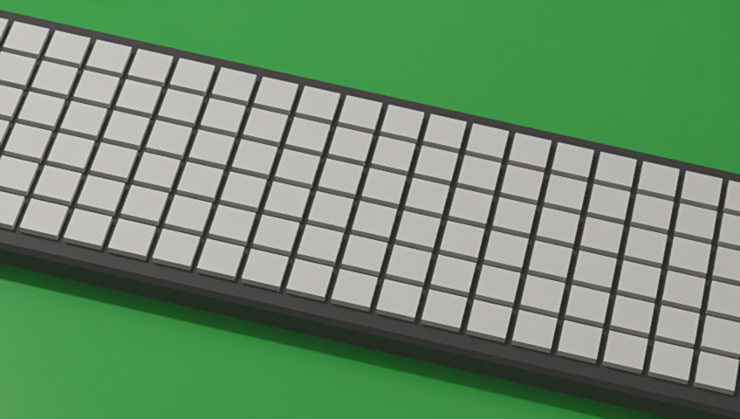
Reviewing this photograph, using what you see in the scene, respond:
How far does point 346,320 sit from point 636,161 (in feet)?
0.519

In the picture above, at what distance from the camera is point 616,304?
1004 millimetres

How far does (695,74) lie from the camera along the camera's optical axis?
111.5cm

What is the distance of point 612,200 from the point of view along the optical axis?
3.410 ft

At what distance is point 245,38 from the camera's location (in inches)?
43.53

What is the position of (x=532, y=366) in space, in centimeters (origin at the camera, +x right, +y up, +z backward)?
(6.6, -6.4, -98.4)

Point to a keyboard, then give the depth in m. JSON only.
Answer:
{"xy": [370, 220], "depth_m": 1.021}

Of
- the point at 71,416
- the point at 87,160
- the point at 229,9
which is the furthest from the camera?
the point at 229,9

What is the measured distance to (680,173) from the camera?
1056 millimetres

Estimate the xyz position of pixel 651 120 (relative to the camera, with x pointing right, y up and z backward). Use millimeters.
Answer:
(127, 40, -1094)

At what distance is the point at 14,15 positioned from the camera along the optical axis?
108.3 centimetres

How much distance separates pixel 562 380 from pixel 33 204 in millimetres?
232

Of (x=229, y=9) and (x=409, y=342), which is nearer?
(x=409, y=342)

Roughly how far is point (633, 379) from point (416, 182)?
130 millimetres

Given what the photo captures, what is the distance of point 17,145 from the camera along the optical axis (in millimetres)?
1031

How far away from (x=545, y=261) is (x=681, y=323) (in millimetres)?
62

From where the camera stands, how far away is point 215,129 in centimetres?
104.7

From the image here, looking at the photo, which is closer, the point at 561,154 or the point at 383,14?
the point at 561,154
